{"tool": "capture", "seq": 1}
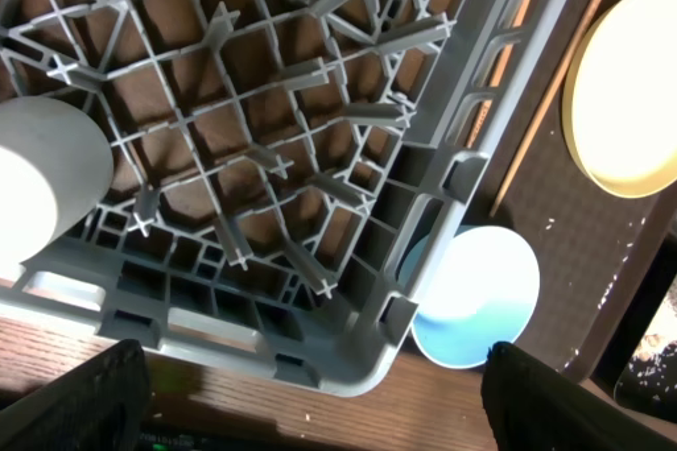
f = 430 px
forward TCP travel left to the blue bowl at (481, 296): 9 inches
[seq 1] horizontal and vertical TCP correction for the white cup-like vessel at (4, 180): left by 5 inches, up by 0 inches
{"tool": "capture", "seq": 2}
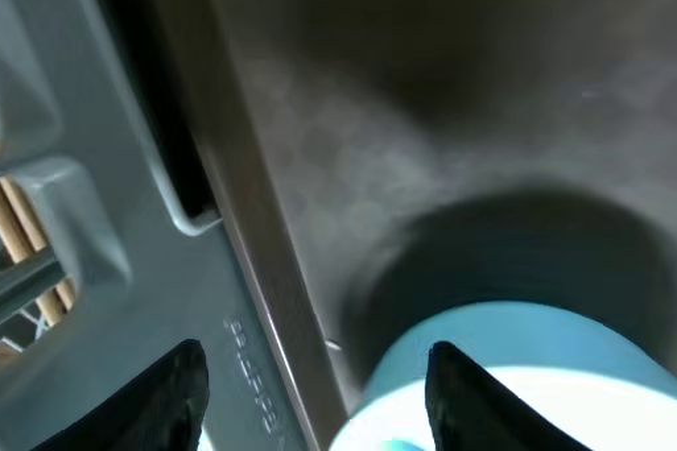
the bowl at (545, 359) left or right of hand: right
